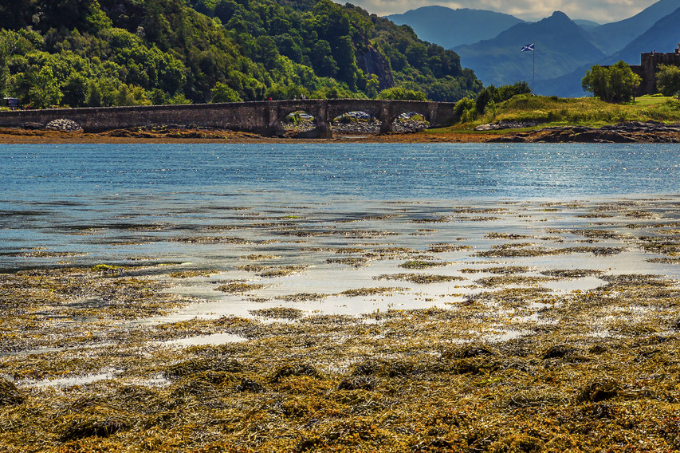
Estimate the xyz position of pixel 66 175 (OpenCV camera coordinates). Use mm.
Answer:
(-20554, -3860, 66787)

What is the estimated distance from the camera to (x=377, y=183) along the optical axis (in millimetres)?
60260

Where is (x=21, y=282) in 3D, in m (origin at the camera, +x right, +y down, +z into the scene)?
(-6.82, 1.19, 19.19)

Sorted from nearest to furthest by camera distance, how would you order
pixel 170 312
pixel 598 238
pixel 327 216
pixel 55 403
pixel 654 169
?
1. pixel 55 403
2. pixel 170 312
3. pixel 598 238
4. pixel 327 216
5. pixel 654 169

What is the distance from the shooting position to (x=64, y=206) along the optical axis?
39.8m

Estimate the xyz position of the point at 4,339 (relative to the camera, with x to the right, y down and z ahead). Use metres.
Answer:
(-5.08, 1.70, 13.64)

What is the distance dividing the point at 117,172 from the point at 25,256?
4951 centimetres

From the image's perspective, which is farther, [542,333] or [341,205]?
[341,205]

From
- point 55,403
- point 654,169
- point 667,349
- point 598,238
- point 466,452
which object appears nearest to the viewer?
point 466,452

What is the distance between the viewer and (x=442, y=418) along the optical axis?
9.06 m

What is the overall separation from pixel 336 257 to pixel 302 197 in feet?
76.9

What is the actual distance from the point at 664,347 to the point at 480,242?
14172 millimetres

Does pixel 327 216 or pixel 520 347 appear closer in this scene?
pixel 520 347

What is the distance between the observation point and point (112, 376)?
37.2ft

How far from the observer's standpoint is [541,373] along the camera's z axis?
35.4 ft

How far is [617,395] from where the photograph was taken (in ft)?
31.5

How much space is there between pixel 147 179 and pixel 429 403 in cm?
5406

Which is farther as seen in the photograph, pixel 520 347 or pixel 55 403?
pixel 520 347

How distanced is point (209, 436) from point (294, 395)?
1.54 meters

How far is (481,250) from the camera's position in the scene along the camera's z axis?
2445 centimetres

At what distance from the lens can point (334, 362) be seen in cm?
1183

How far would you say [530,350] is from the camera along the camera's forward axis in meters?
12.2

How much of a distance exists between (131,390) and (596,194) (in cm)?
4027
